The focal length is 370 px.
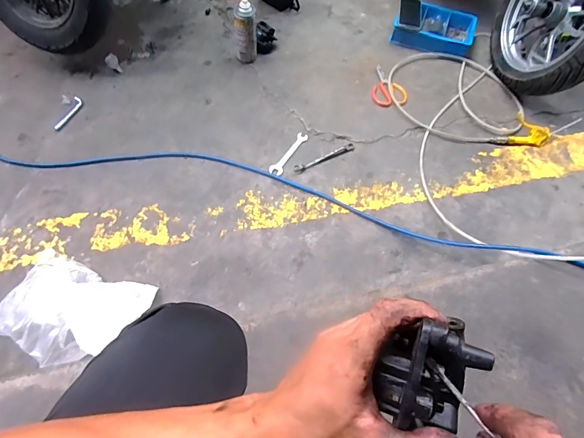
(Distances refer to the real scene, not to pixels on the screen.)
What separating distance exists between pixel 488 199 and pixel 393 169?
0.846ft

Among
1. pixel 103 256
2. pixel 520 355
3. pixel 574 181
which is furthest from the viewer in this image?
pixel 574 181

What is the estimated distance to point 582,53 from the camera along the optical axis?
88.4 centimetres

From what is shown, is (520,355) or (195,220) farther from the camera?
(195,220)

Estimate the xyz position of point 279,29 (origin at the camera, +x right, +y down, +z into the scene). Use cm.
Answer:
(-4.0, -61.2, 118.7)

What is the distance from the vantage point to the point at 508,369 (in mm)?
668

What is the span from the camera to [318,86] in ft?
3.581

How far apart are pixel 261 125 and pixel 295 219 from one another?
30.6cm

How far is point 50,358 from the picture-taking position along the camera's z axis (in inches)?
28.43

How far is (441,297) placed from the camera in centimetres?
72.2

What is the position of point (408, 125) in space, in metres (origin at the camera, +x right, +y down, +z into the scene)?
(0.331, -0.267, 1.047)

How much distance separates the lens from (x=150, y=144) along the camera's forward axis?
3.261ft

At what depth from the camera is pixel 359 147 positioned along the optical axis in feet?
3.344

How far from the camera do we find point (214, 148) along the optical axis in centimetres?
101.1

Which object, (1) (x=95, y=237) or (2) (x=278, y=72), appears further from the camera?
(2) (x=278, y=72)

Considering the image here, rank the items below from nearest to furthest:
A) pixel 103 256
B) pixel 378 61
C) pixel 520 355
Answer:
pixel 520 355
pixel 103 256
pixel 378 61

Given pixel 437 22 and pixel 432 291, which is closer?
pixel 432 291

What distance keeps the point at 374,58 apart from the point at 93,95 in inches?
33.19

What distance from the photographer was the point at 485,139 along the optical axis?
1.051m

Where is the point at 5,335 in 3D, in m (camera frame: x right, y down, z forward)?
(-0.565, 0.230, 0.724)

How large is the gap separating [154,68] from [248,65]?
0.917 ft

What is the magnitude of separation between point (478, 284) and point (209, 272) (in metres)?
0.574

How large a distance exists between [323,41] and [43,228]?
3.170ft
